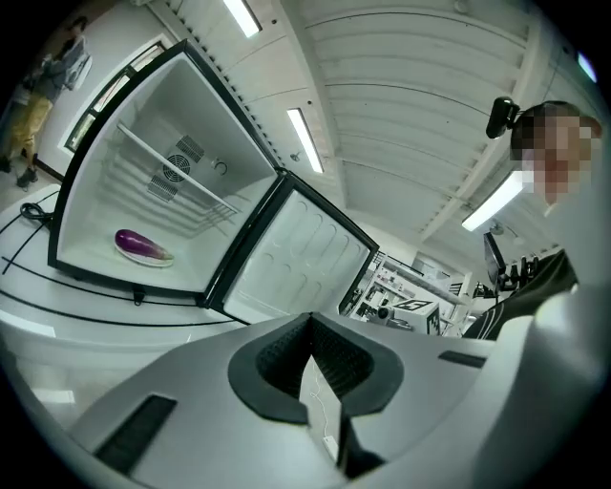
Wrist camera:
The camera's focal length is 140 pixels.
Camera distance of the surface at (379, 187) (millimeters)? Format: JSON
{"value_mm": 2468}
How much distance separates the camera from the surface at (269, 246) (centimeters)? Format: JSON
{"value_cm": 40}
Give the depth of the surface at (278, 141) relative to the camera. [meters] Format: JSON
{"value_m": 2.87}
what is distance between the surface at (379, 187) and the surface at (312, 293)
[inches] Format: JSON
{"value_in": 106}
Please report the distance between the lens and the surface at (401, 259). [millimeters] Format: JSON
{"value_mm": 3173}
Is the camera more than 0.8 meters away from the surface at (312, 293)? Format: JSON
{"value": false}
